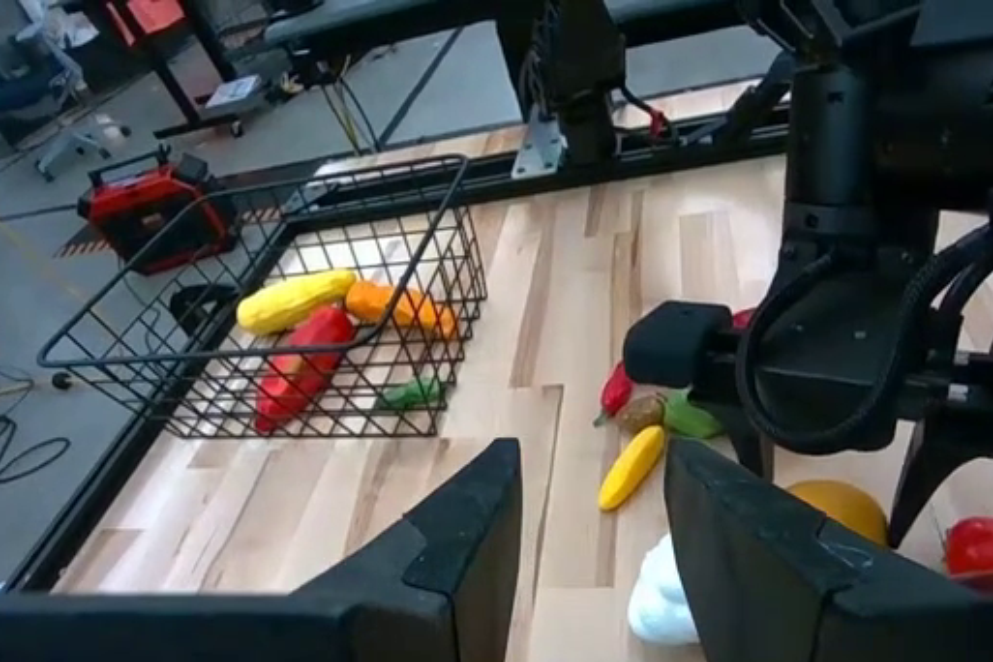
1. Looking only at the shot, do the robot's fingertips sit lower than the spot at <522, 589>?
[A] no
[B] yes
[A]
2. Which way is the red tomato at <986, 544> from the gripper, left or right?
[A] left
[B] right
[B]
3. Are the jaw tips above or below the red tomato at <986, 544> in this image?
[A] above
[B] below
[A]
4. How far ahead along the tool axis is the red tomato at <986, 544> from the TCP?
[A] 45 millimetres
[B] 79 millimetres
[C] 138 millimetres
[C]
